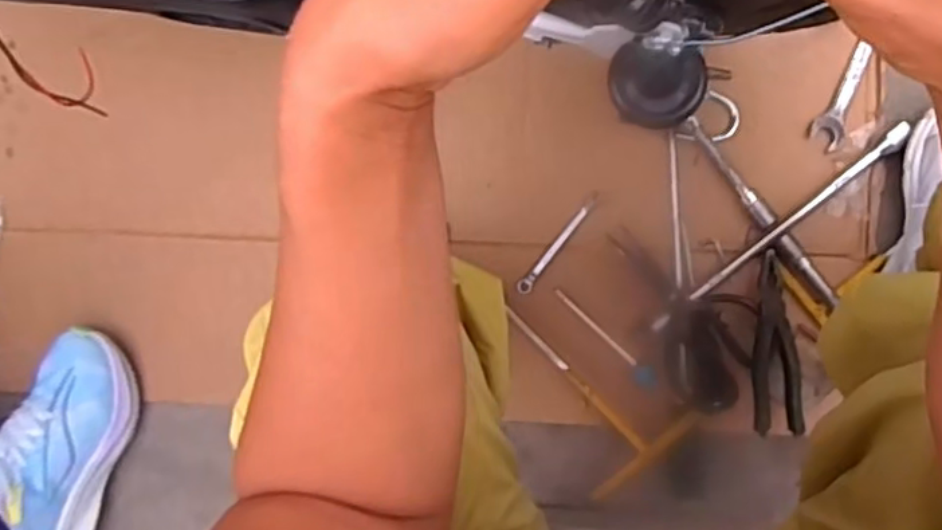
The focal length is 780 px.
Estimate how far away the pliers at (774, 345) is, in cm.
80.6
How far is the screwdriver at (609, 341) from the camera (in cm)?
86.1
